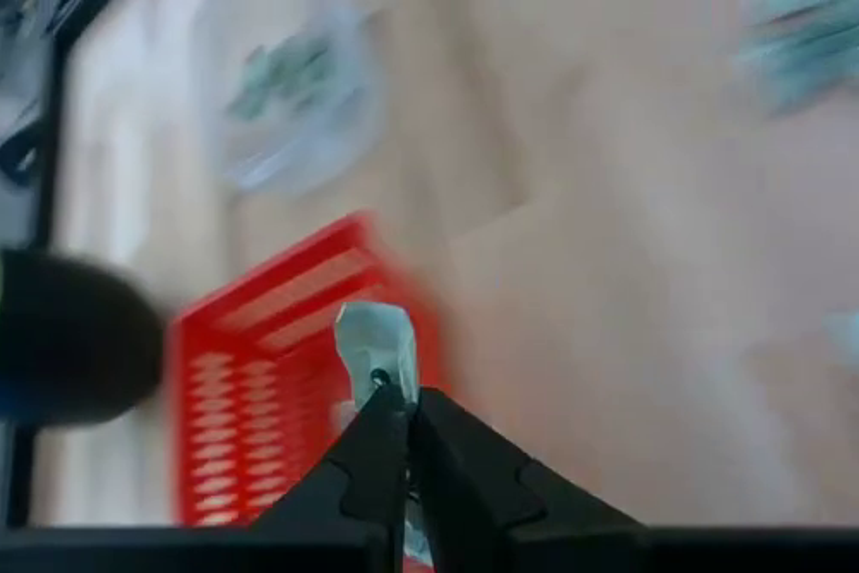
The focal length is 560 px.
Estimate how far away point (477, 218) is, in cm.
23.4
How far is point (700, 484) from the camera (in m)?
0.164
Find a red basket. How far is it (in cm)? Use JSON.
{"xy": [258, 369], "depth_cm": 27.1}
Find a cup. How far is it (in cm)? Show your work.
Pixel: (43, 343)
Opposite edges: (29, 425), (63, 258)
Size in pixels = √((63 − 29)² + (425 − 258)²) = 170 px
True size ≈ 9.1 cm
Distance = focal length × true size ÷ size in pixels = 560 × 9.1 ÷ 170 = 30.0 cm
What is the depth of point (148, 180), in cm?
41.7
